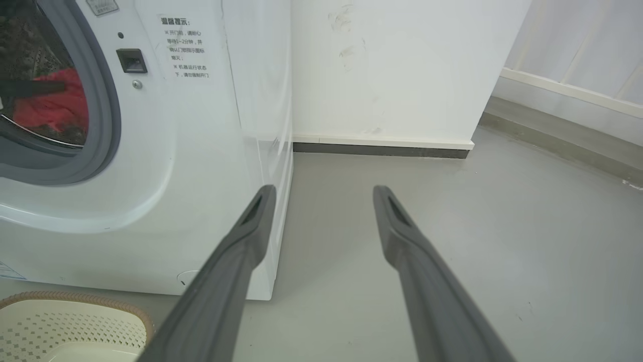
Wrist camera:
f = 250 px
Subtracting the depth of pixel column 318, row 68 from that of pixel column 514, row 76 gives 15.8 inches.
Along the optical axis, pixel column 323, row 14 lies beyond pixel column 250, row 327 by 8.0 inches.
Seen from the camera, pixel column 511, row 175 lies at a depth of 35.7 inches.
The depth at pixel column 372, row 18 is 27.3 inches.
